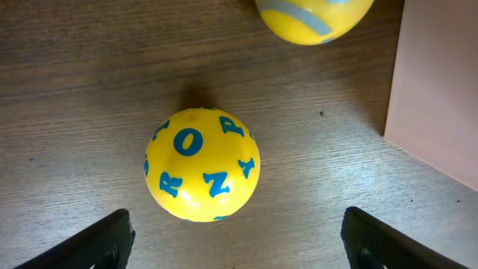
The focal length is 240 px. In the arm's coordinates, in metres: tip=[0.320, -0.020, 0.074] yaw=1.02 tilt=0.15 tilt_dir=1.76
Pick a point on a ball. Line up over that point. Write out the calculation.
Ball: at (203, 159)
Where the gripper would land: (231, 185)
Offset right in the picture ≈ -0.014 m
Offset up in the picture ≈ 0.013 m
Picture right, in the arm's axes = (cos(yaw), sin(yaw)) = (cos(1.02), sin(1.02)) = (0.523, 0.852)
Picture up, in the arm's axes = (-sin(yaw), cos(yaw)) = (-0.852, 0.523)
Move = offset right · picture right + offset up · picture up = -0.014 · (0.523, 0.852) + 0.013 · (-0.852, 0.523) = (-0.018, -0.005) m
Goal = tip + move = (0.320, -0.020) + (-0.018, -0.005) = (0.302, -0.025) m
Distance to move = √((-0.018)² + (-0.005)²) = 0.019 m
Lined up to begin with (within 0.02 m)? 0.019 < 0.02, so yes
